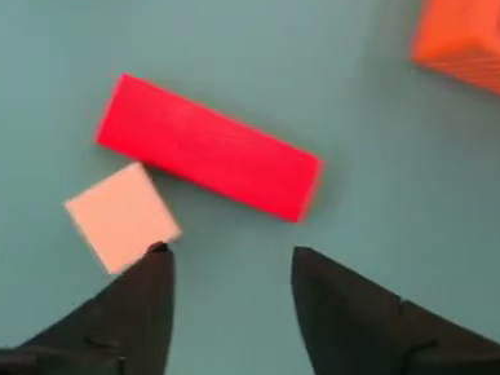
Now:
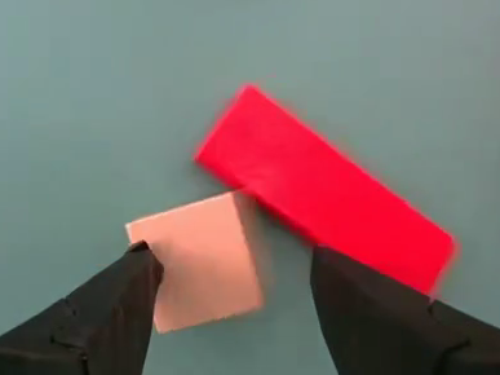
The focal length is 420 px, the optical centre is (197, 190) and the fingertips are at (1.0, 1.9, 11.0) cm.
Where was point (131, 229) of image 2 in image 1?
[70, 207]
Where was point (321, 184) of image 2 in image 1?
[204, 142]
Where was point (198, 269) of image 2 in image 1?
[130, 227]
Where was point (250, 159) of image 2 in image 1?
[143, 135]
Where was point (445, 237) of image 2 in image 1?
[312, 160]
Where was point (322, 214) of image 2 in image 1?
[210, 166]
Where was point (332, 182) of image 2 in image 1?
[213, 139]
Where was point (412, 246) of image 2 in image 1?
[286, 174]
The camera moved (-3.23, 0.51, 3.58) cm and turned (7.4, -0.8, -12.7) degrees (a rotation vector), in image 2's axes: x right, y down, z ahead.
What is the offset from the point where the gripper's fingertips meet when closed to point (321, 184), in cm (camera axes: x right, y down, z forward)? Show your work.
Same point in image 1: (204, 142)
Lens distortion: small
With the camera's turn undone = (204, 142) rotated by (-7.4, 0.8, 12.7) degrees = (214, 199)
Disparity in x = 214 − 321 = -107 px
Pixels from centre = 214 − 197 = 17 px
Depth = (focal length × move right − pixels from centre × move ahead) ÷ disparity = (420 × (-3.23) − 17 × 3.58) ÷ (-107) = (-1356.6 − 60.86) ÷ (-107) = -1417.46 ÷ (-107) = 13.2 cm
Right of the camera = (x − centre x) × depth ÷ focal length = (321 − 197) × 13.2 ÷ 420 = 3.9 cm
Down from the camera = (y − centre y) × depth ÷ focal length = (184 − 190) × 13.2 ÷ 420 = -0.2 cm
Offset = (right, down, depth) − fingertips = (3.9, -0.2, 13.2) − (1.0, 1.9, 11.0) = (2.9, -2.1, 2.2) cm
Is that point where the fingertips would close? no
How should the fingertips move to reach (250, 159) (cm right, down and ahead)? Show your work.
Same point in image 1: (143, 135)
Lens distortion: small
With the camera's turn undone = (143, 135) rotated by (-7.4, 0.8, 12.7) degrees = (157, 179)
Disparity in x = 157 − 250 = -93 px
Pixels from centre = 157 − 197 = -40 px
Depth = (focal length × move right − pixels from centre × move ahead) ÷ disparity = (420 × (-3.23) − (-40) × 3.58) ÷ (-93) = (-1356.6 − (-143.2)) ÷ (-93) = -1213.4 ÷ (-93) = 13.0 cm
Right of the camera = (x − centre x) × depth ÷ focal length = (250 − 197) × 13.0 ÷ 420 = 1.6 cm
Down from the camera = (y − centre y) × depth ÷ focal length = (159 − 190) × 13.0 ÷ 420 = -1.0 cm
Offset = (right, down, depth) − fingertips = (1.6, -1.0, 13.0) − (1.0, 1.9, 11.0) = (0.6, -2.9, 2.0) cm
Is that point where the fingertips would close? no
